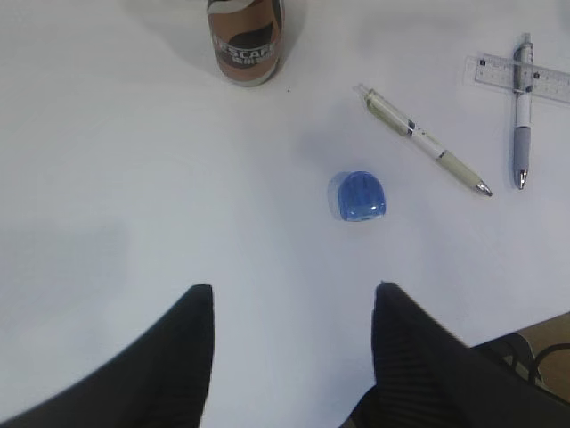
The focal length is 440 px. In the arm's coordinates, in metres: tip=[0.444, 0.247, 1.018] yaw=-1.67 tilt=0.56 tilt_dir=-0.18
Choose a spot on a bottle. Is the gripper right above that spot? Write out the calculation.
Bottle: pixel (246, 27)
Where the gripper would land: (273, 295)
Error right in the picture: about -0.024 m
Error up in the picture: about 0.182 m
Picture right, in the arm's axes = (cos(yaw), sin(yaw)) = (cos(-1.67), sin(-1.67)) = (-0.099, -0.995)
Picture up, in the arm's axes = (-sin(yaw), cos(yaw)) = (0.995, -0.099)
Move = error right * picture right + error up * picture up = -0.024 * (-0.099, -0.995) + 0.182 * (0.995, -0.099) = (0.183, 0.006) m
New position = tip + move = (0.444, 0.247) + (0.183, 0.006) = (0.627, 0.253) m
Distance to move = sqrt(0.183^2 + 0.006^2) = 0.183 m
Lined up (within 0.02 m)? 0.183 >= 0.02, so no
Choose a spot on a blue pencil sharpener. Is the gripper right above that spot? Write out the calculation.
Blue pencil sharpener: pixel (361, 192)
Where the gripper would land: (273, 295)
Error right in the picture: about 0.070 m
Error up in the picture: about 0.083 m
Picture right, in the arm's axes = (cos(yaw), sin(yaw)) = (cos(-1.67), sin(-1.67)) = (-0.099, -0.995)
Picture up, in the arm's axes = (-sin(yaw), cos(yaw)) = (0.995, -0.099)
Move = error right * picture right + error up * picture up = 0.070 * (-0.099, -0.995) + 0.083 * (0.995, -0.099) = (0.076, -0.078) m
New position = tip + move = (0.444, 0.247) + (0.076, -0.078) = (0.520, 0.169) m
Distance to move = sqrt(0.076^2 + (-0.078)^2) = 0.109 m
Lined up (within 0.02 m)? 0.109 >= 0.02, so no
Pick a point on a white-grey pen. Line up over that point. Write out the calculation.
White-grey pen: pixel (525, 53)
Where the gripper would land: (273, 295)
Error right in the picture: about 0.225 m
Error up in the picture: about 0.216 m
Picture right, in the arm's axes = (cos(yaw), sin(yaw)) = (cos(-1.67), sin(-1.67)) = (-0.099, -0.995)
Picture up, in the arm's axes = (-sin(yaw), cos(yaw)) = (0.995, -0.099)
Move = error right * picture right + error up * picture up = 0.225 * (-0.099, -0.995) + 0.216 * (0.995, -0.099) = (0.193, -0.245) m
New position = tip + move = (0.444, 0.247) + (0.193, -0.245) = (0.637, 0.002) m
Distance to move = sqrt(0.193^2 + (-0.245)^2) = 0.312 m
Lined up to begin with (within 0.02 m)? 0.312 >= 0.02, so no
